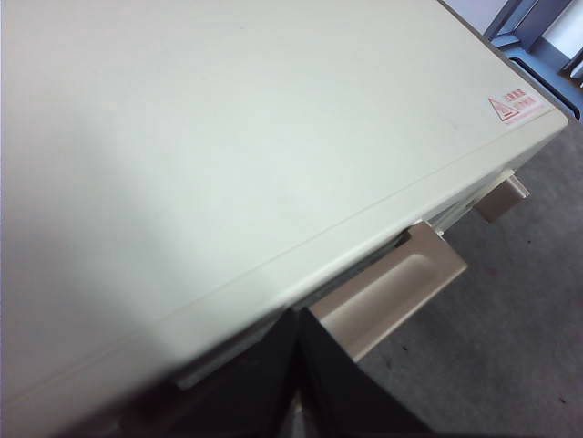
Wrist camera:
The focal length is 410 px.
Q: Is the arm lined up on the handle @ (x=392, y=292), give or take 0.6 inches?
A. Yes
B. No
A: B
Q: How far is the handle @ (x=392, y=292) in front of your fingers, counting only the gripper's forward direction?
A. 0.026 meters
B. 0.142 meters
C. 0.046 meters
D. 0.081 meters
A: A
